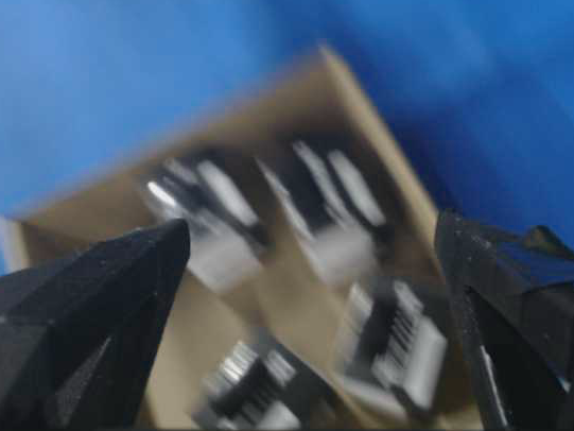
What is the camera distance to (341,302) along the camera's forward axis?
1.333 ft

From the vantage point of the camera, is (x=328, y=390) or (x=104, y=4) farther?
(x=104, y=4)

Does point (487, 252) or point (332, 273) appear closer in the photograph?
point (487, 252)

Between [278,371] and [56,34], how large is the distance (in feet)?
1.102

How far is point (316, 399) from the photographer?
34.7 centimetres

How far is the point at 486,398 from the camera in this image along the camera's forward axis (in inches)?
5.32

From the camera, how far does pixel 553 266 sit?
0.109 meters

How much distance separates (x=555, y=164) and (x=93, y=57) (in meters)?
0.334

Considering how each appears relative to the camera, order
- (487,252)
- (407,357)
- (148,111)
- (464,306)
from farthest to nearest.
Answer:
1. (148,111)
2. (407,357)
3. (464,306)
4. (487,252)

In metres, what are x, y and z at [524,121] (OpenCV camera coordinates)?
(0.147, -0.058, 0.426)

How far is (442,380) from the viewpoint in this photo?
36.8 cm

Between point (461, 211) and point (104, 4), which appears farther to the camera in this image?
point (104, 4)

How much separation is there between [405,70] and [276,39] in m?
0.096

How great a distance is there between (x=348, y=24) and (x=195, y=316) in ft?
0.744

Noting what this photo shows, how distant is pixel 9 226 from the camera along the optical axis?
15.39 inches

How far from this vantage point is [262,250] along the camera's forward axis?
0.422 m

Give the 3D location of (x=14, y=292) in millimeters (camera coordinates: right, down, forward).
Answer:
(-38, 11, 97)

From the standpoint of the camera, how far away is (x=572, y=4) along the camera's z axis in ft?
1.483

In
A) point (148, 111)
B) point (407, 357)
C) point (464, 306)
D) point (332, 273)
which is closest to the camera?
point (464, 306)

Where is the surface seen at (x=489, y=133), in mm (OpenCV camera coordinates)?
(126, -51, 427)

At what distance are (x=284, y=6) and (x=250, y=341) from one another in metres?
0.261

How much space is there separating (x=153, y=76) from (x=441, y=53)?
204 mm

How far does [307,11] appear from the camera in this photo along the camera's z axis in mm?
494
